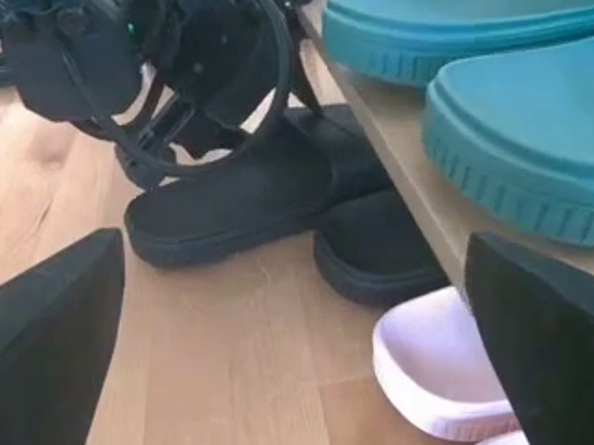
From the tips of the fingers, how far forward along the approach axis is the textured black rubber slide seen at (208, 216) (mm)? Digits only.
277

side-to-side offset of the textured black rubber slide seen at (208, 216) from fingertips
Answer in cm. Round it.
left by 3

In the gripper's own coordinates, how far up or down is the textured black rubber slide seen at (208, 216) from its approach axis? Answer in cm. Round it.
down by 11

